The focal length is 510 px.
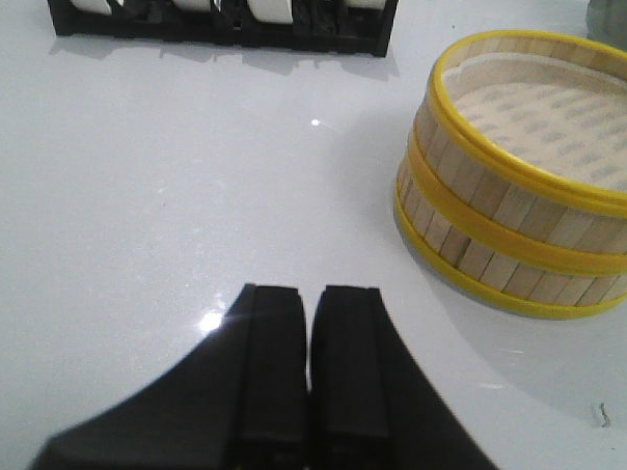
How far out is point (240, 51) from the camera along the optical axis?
2.028 feet

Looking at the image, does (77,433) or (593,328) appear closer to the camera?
(77,433)

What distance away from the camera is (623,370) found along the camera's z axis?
0.37 m

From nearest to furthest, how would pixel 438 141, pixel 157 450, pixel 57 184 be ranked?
1. pixel 157 450
2. pixel 438 141
3. pixel 57 184

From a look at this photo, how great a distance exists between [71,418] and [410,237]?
0.28 m

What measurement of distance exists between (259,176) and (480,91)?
0.687 feet

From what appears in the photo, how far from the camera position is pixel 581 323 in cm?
39.8

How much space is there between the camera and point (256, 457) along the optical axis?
73 mm

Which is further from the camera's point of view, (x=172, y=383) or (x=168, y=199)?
(x=168, y=199)

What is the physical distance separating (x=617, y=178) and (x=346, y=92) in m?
0.30

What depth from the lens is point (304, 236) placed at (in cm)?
42.9

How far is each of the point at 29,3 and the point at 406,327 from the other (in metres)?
0.62

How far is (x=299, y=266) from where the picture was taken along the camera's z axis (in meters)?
0.41

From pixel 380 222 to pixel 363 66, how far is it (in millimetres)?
265

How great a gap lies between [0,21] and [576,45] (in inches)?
25.13

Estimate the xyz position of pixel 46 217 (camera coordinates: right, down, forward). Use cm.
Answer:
(-21.6, -1.4, 41.2)

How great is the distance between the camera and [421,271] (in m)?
0.42

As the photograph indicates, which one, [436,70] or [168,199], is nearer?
[436,70]

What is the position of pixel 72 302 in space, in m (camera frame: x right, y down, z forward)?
(-0.170, 0.047, 0.364)

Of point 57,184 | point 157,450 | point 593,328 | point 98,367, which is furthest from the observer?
point 57,184

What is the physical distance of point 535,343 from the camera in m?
0.38

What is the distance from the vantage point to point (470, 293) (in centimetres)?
40.5

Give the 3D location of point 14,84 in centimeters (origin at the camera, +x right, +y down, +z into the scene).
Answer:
(-31.2, -15.7, 52.5)
